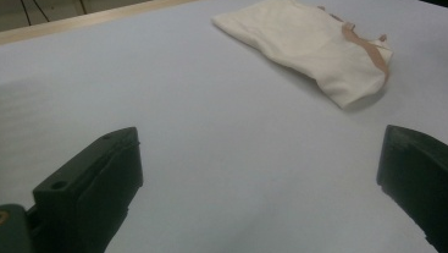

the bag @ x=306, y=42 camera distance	31.8 centimeters
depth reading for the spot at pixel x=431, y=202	6.9 centimeters
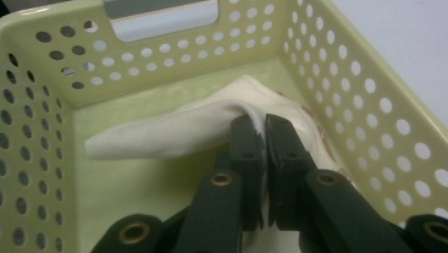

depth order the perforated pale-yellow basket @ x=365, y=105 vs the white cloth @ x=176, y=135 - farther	the perforated pale-yellow basket
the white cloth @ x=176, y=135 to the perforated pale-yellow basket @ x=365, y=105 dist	11.6 centimeters
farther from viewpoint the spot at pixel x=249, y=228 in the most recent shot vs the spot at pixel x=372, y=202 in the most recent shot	the spot at pixel x=372, y=202 in the most recent shot
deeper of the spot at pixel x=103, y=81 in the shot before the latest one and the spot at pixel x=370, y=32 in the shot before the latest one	the spot at pixel x=370, y=32 in the shot before the latest one
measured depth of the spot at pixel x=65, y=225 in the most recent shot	16.5 centimeters
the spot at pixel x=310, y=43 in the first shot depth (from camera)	31.6 centimeters
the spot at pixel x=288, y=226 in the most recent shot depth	8.0 centimeters
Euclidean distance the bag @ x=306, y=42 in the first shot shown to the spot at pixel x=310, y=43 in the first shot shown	0.5 centimeters
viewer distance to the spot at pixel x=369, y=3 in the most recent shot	29.7 centimeters
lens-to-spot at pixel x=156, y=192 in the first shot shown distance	17.3 centimeters
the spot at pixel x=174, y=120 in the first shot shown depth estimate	22.3 centimeters
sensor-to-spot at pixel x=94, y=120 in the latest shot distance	22.0 centimeters
